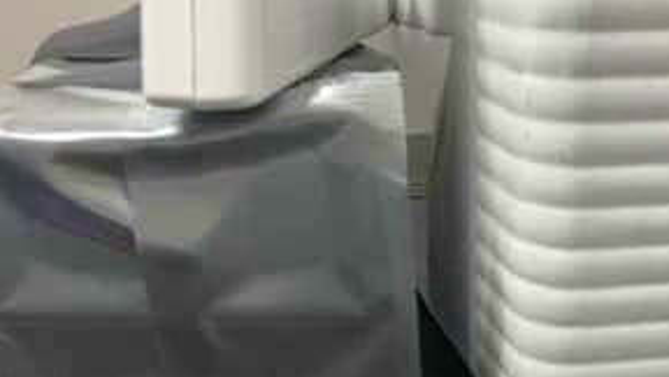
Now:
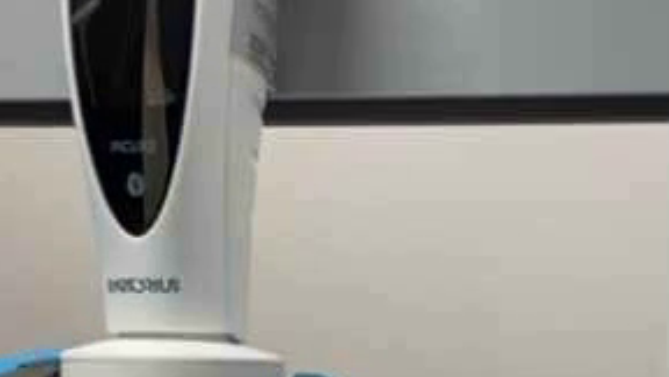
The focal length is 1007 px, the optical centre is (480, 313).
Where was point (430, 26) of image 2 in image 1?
out of view
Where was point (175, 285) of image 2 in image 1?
out of view
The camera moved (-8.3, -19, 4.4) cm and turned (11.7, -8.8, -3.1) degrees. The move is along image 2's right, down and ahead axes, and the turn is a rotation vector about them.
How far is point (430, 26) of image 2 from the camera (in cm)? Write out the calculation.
Same point in image 1: out of view, so can't triangulate
Depth ≈ 19.1 cm
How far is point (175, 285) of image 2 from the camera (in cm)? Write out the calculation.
Same point in image 1: out of view, so can't triangulate
Depth ≈ 12.8 cm
